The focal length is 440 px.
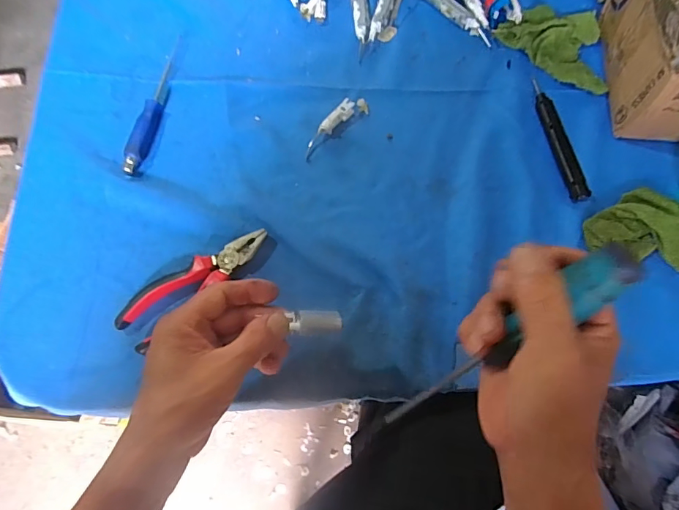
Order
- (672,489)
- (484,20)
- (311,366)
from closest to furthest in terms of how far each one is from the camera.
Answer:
(311,366), (484,20), (672,489)

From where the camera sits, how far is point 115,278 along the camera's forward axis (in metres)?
0.448

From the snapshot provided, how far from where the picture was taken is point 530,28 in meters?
0.553

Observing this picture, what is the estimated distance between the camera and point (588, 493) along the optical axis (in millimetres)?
236

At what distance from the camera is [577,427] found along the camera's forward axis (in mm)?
232

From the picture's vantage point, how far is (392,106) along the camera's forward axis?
52.7cm

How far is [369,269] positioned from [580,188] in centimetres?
24.8

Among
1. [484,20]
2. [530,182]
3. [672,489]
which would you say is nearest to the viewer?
[530,182]

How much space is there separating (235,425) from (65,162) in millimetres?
728

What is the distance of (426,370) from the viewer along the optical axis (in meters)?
0.403

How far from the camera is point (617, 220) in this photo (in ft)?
1.482

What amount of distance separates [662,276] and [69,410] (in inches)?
23.59

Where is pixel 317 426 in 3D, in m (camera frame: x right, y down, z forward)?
(-0.048, 0.387, 0.974)

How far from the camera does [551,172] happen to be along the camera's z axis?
0.483 metres

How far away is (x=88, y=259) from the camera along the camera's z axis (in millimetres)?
459

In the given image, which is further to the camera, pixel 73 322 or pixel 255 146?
pixel 255 146

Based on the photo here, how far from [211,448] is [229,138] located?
2.563 feet

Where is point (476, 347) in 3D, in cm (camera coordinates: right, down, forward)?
(8.7, 5.9, 27.2)

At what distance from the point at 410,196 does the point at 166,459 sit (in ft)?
1.109

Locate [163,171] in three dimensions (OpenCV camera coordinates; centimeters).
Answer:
(-19.0, -9.0, 49.4)

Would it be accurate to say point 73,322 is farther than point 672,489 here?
No

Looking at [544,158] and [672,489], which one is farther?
[672,489]

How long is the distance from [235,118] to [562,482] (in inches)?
18.49
